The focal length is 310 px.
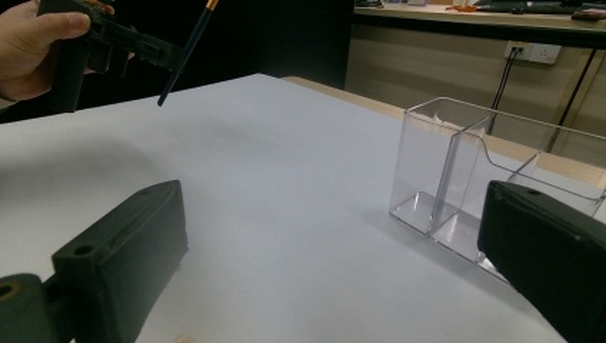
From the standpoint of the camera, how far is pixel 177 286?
0.737 ft

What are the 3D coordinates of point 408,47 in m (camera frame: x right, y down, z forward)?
(0.546, -0.636, 1.601)

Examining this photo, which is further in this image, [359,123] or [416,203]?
[359,123]

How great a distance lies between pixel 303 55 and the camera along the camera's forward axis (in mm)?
1252

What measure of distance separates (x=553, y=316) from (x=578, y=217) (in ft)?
0.07

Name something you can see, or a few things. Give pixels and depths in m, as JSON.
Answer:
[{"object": "container", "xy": [458, 177], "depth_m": 0.222}]

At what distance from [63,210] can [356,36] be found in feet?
5.93

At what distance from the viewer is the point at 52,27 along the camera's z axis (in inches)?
10.40

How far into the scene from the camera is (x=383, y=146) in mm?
416

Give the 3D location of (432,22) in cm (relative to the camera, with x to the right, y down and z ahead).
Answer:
(46.9, -53.6, 111.4)

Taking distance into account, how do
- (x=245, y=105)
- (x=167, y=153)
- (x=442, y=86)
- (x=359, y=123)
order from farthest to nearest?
(x=442, y=86) > (x=245, y=105) > (x=359, y=123) > (x=167, y=153)

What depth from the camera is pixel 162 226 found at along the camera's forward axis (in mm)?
72

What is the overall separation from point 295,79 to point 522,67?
1.05 m

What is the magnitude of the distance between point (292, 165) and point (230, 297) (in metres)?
0.19

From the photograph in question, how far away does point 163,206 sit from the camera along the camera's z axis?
7.1 cm

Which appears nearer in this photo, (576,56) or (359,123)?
(359,123)

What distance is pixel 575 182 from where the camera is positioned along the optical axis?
21.0cm

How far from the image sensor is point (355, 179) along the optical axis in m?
0.35
